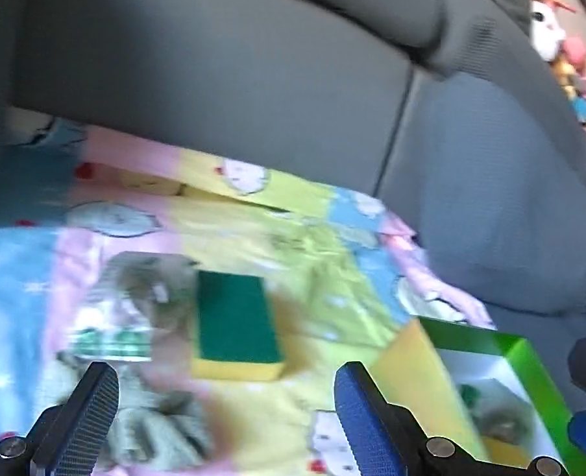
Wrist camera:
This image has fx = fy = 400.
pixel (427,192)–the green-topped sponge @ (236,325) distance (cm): 45.6
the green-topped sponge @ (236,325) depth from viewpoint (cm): 28.6
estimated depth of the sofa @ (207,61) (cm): 48.0
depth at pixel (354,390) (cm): 10.0
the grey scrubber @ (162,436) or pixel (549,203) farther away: pixel (549,203)
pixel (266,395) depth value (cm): 27.7
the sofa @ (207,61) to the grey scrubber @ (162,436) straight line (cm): 45.0
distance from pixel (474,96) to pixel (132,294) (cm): 58.7
